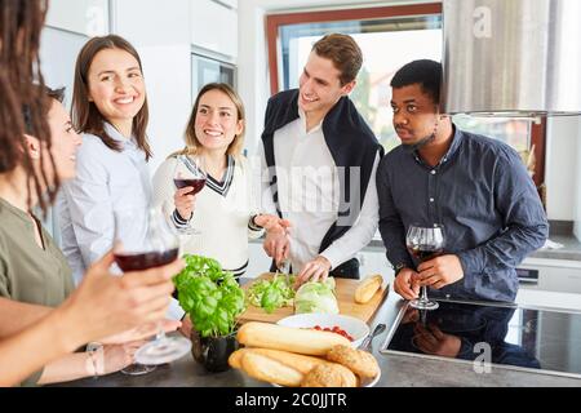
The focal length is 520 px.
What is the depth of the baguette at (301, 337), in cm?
104.0
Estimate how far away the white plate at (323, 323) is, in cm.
129.9
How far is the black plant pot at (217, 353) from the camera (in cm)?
108.2
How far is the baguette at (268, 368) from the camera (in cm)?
97.0
